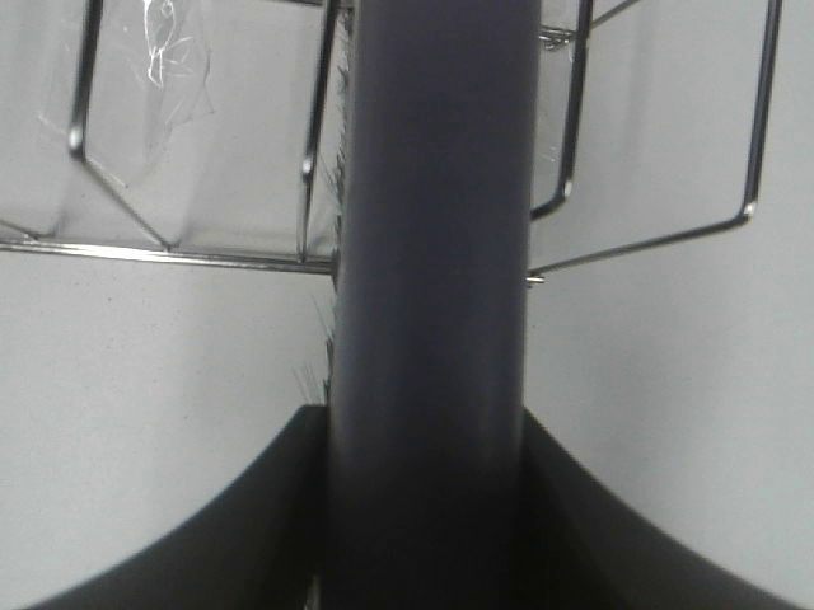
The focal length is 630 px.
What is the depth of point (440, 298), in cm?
9.7
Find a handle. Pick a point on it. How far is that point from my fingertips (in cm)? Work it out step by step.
Where the fingertips would meet: pixel (408, 448), depth ≈ 12.0 cm
Handle: pixel (433, 292), depth ≈ 9.7 cm
Forward = object depth - fingertip depth = 9.7 - 12.0 = -2.3 cm
Right of the fingertips ≈ 0.4 cm
Down from the fingertips ≈ -3.0 cm
Distance = √(forward² + right² + down²) = √((-2.3)² + 0.4² + (-3.0)²) = 3.8 cm
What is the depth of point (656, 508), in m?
0.222
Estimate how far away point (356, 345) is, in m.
0.099
